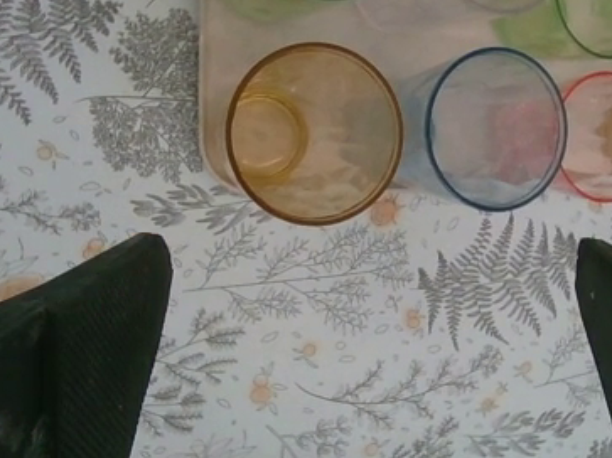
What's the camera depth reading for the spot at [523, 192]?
That's 33.8 centimeters.
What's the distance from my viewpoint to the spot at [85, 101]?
Approximately 40.3 centimeters.
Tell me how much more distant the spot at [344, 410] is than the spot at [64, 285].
The spot at [344, 410] is farther by 35.9 centimeters.
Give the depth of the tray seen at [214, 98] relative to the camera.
Somewhere near 42.2 centimeters.
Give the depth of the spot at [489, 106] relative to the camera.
About 38.7 centimeters.
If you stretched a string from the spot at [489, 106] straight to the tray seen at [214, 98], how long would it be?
About 17.2 centimeters.
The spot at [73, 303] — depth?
The camera is 10.7 centimeters from the spot at [73, 303].
